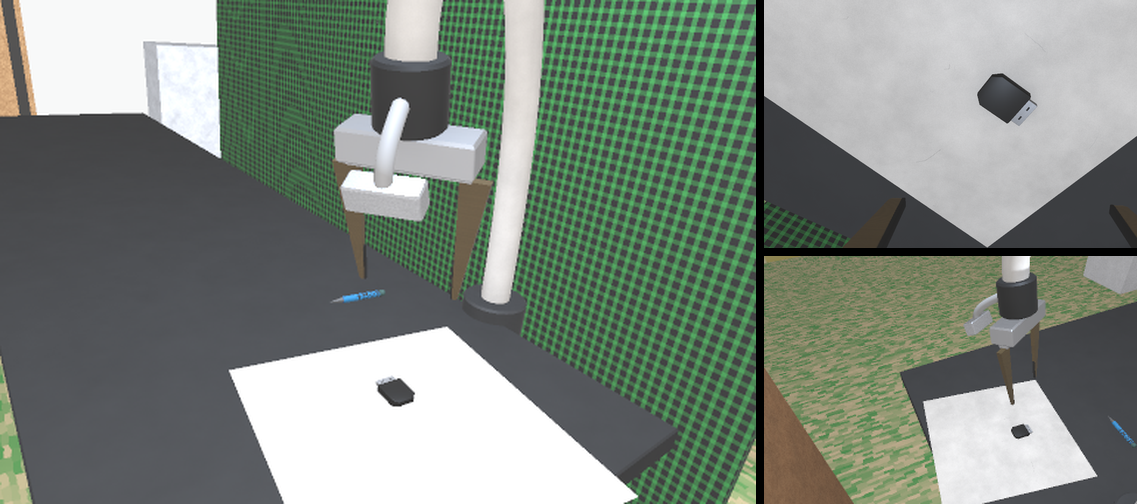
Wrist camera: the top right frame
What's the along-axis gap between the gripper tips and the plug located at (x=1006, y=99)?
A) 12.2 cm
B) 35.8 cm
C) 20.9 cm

A

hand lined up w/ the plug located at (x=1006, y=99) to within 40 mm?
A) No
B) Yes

B

